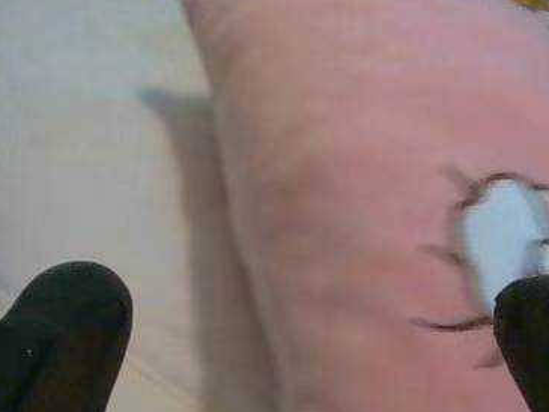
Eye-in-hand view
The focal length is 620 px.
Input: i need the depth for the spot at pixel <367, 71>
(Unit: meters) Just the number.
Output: 0.30
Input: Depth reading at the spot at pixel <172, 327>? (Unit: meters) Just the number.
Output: 0.29
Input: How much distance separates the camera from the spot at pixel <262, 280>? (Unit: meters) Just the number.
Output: 0.26
